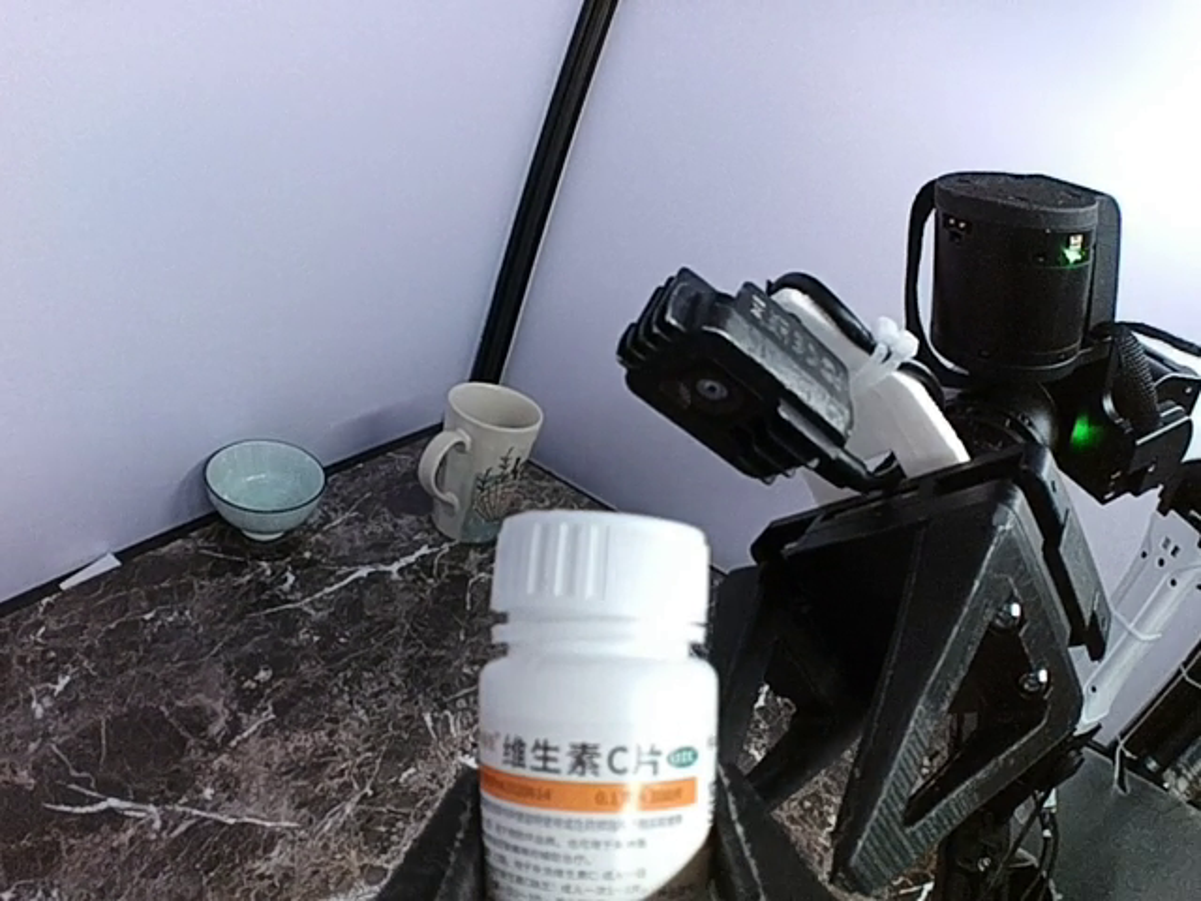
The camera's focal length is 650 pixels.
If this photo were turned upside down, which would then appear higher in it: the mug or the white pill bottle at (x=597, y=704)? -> The white pill bottle
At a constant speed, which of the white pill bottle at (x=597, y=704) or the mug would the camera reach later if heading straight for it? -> The mug
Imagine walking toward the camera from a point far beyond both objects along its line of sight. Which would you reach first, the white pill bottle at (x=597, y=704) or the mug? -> The mug
